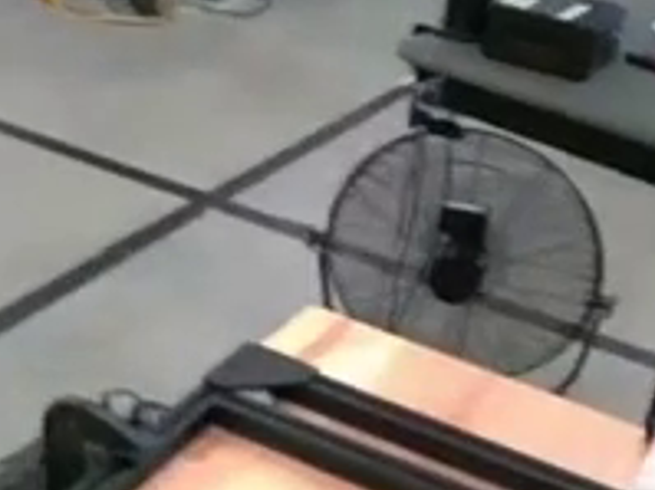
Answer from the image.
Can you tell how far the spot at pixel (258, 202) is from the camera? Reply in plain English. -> From the viewpoint of this photo, the spot at pixel (258, 202) is 3.00 metres away.
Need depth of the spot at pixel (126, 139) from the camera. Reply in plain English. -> The distance between the lens and the spot at pixel (126, 139) is 3.29 metres.
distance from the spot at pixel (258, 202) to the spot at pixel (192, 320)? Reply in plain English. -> A straight line from the spot at pixel (258, 202) to the spot at pixel (192, 320) would be 0.64 metres long.
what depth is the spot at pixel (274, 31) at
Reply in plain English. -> From the viewpoint of this photo, the spot at pixel (274, 31) is 4.36 metres away.
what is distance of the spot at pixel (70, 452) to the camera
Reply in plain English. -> The spot at pixel (70, 452) appears at a camera distance of 0.69 metres.
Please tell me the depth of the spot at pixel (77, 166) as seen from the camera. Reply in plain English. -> Along the camera's viewing axis, the spot at pixel (77, 166) is 3.09 metres out.
